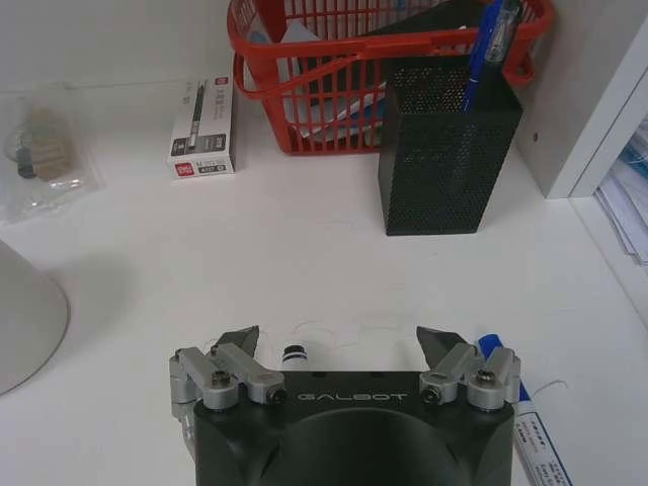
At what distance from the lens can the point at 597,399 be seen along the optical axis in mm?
232

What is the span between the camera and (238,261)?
30.8 cm

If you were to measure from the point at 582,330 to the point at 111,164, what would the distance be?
0.424 m

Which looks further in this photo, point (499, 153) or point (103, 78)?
point (103, 78)

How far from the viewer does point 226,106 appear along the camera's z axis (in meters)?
0.403

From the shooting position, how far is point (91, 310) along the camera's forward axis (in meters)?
0.288

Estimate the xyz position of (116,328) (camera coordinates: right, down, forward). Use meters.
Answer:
(-0.143, 0.058, 0.278)

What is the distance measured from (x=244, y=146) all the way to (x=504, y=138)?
24.6 centimetres

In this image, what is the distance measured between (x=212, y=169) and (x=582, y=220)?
318 millimetres

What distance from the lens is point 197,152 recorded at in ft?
1.176

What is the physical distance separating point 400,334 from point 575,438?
4.38 inches

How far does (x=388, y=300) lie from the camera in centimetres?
28.0

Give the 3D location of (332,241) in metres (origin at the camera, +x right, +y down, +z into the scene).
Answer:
(0.010, -0.004, 0.315)

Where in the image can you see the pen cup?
(446, 163)

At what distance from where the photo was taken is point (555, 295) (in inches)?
10.82

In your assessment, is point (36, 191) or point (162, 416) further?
point (36, 191)

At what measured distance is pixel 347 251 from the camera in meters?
0.308

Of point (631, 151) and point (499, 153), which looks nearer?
point (499, 153)
